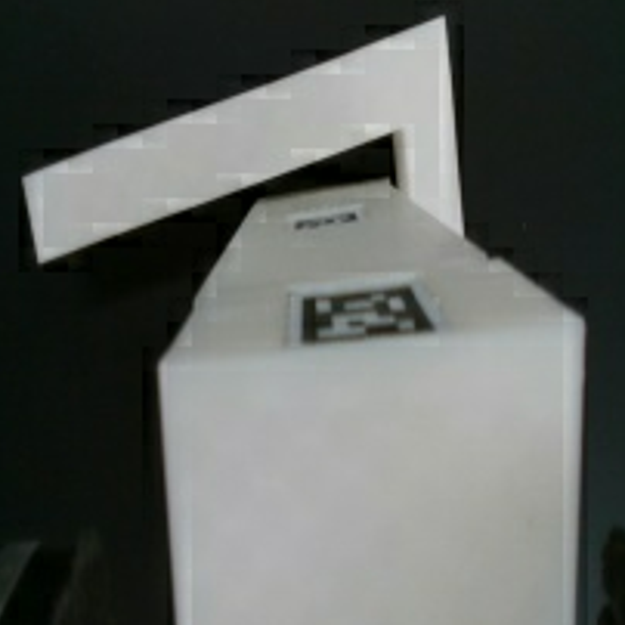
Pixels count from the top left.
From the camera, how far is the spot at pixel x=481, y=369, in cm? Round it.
6 centimetres.
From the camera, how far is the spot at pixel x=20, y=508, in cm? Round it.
25 centimetres.
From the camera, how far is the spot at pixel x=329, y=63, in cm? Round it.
19 centimetres.
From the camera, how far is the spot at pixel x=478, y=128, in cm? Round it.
23 centimetres.
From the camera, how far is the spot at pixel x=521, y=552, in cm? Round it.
6 centimetres.
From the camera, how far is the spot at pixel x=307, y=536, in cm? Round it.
7 centimetres.
